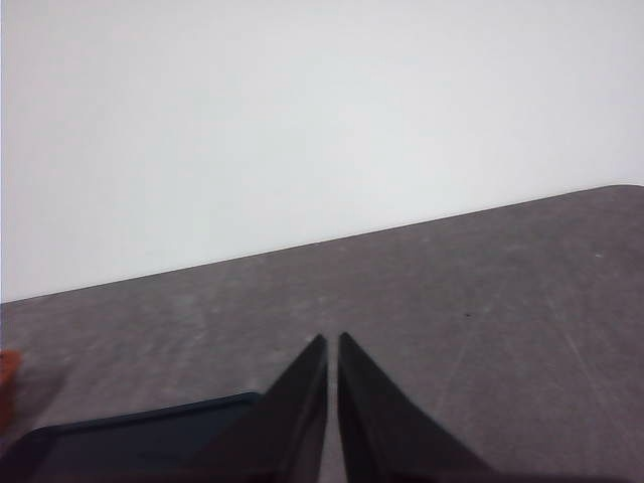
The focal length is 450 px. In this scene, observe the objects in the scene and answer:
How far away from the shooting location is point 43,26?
2.076ft

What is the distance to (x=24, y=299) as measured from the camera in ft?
2.611

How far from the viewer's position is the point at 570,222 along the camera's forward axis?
66.5 cm

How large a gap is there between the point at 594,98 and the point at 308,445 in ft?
2.543

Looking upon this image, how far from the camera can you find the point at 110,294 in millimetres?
747

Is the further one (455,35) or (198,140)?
(198,140)

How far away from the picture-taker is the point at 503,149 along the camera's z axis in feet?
2.370

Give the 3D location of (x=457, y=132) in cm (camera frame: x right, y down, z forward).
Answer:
(19.9, -16.8, 71.0)

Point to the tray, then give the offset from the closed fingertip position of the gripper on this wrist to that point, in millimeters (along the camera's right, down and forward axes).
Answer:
(130, 437), offset (-193, 161, 316)

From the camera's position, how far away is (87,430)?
0.459 metres

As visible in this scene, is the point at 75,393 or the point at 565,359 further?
the point at 75,393

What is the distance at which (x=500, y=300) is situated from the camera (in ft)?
1.727

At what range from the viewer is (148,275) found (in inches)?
31.03

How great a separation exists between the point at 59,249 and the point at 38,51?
30.9 cm

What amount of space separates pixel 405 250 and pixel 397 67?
0.270 metres

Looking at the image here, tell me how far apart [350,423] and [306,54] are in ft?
2.104

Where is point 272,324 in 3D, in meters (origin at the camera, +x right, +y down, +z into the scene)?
(-0.073, 0.107, 0.572)

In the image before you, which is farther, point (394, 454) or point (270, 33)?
point (270, 33)
